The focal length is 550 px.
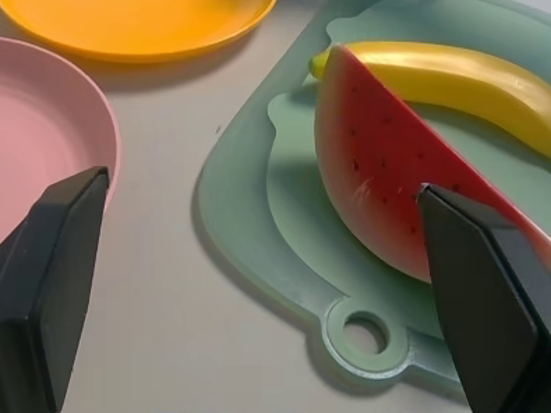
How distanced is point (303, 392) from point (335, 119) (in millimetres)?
125

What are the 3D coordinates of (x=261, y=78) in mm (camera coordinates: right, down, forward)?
(-10, -83, 355)

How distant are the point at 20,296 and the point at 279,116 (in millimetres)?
264

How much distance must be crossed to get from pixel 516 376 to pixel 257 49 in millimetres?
317

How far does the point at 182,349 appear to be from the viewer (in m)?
0.24

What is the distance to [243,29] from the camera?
1.158 ft

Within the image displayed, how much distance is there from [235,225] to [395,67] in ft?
0.46

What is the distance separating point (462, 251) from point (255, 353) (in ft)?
0.49

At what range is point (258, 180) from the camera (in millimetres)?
299

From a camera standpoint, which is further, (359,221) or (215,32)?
(215,32)

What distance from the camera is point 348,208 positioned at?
0.27m

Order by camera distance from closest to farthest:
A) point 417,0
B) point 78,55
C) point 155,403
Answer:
point 155,403 < point 78,55 < point 417,0

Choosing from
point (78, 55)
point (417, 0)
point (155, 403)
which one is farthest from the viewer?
point (417, 0)

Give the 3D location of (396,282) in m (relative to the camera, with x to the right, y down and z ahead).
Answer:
(0.056, 0.035, 0.270)

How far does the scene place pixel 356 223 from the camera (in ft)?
0.89

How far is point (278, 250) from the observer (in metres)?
0.27

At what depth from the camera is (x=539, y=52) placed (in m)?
0.41

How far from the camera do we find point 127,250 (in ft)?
0.87

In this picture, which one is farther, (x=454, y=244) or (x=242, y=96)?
(x=242, y=96)

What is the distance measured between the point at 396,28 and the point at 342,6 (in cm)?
4.5

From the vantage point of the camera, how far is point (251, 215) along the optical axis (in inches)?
11.22

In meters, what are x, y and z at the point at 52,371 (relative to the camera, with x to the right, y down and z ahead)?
(-0.036, 0.027, 0.086)
